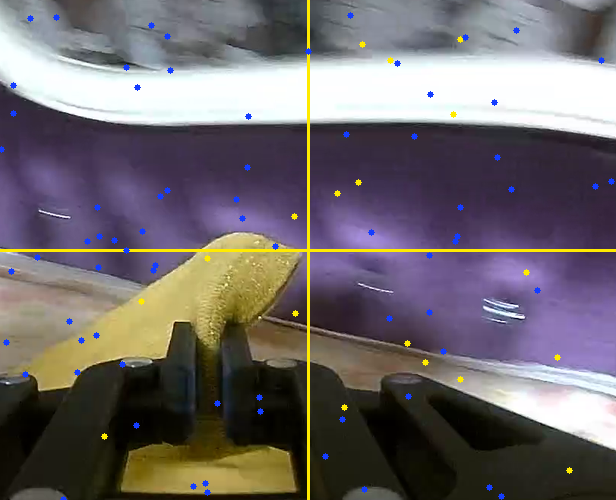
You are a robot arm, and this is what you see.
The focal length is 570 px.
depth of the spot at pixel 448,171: 33.0 centimeters.
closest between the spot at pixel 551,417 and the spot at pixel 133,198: The spot at pixel 551,417.
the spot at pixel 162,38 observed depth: 41.7 centimeters.
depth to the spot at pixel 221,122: 39.7 centimeters.
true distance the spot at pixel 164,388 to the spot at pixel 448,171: 27.0 centimeters.
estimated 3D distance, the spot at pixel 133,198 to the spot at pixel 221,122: 9.4 centimeters.
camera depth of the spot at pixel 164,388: 9.4 centimeters.
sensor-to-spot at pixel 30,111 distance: 45.3 centimeters.
